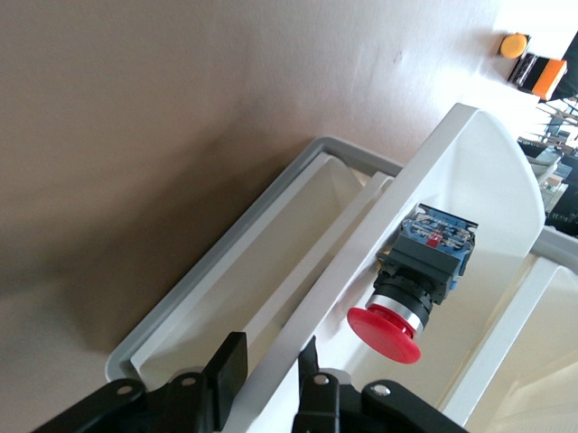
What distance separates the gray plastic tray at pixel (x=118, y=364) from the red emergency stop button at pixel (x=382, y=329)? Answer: Best guess: 22.1 cm.
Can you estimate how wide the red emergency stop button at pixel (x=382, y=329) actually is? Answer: Maybe 3.3 cm.
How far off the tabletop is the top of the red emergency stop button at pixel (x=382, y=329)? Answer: It reaches 18.8 cm.
